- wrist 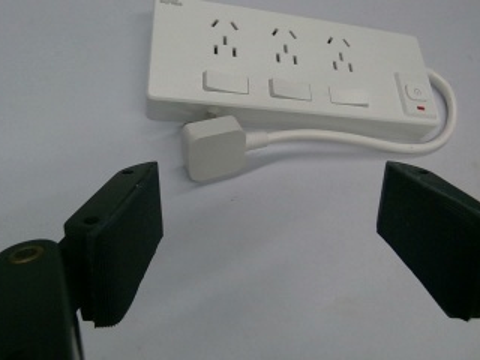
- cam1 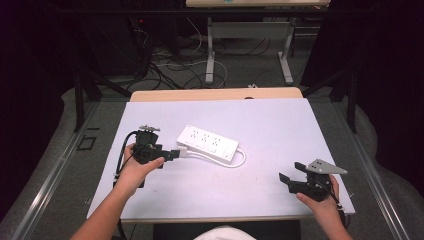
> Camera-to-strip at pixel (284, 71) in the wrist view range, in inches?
8.7 inches.
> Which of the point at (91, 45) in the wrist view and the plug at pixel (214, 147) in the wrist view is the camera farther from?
The point at (91, 45) in the wrist view lies farther out.
